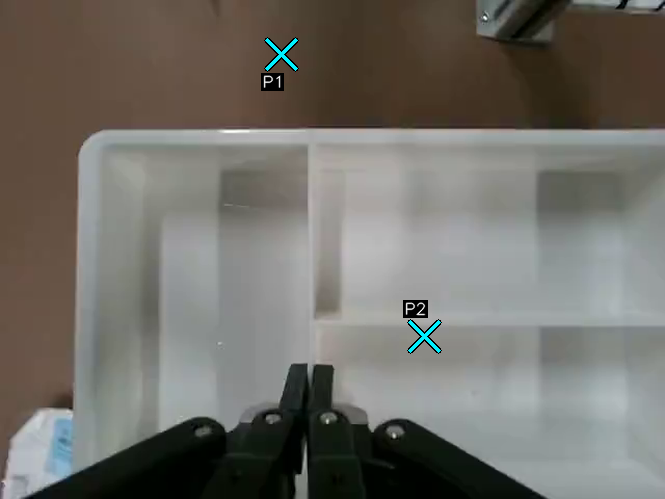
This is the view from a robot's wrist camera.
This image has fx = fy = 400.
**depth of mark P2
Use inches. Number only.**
7.4

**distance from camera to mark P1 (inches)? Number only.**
15.0

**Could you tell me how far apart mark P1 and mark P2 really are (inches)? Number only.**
12.4

